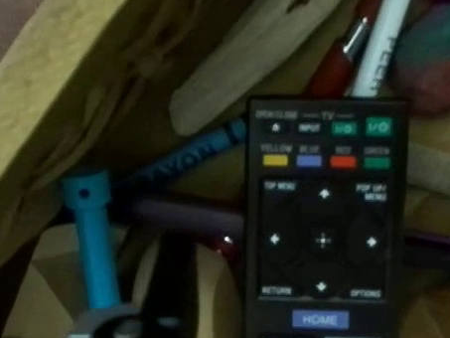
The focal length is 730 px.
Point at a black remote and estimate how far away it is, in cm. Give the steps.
Location: (327, 148)
Edge pixels: (246, 257), (399, 260)
Size in the image = sqrt((399 - 246)^2 + (260 - 257)^2) = 153 px
Physical size ≈ 4.5 cm
Depth = focal length * physical size / size in the image = 730 * 4.5 / 153 = 21.5 cm
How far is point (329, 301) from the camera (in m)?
0.22
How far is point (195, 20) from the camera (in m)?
0.21
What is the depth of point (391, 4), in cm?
22.1
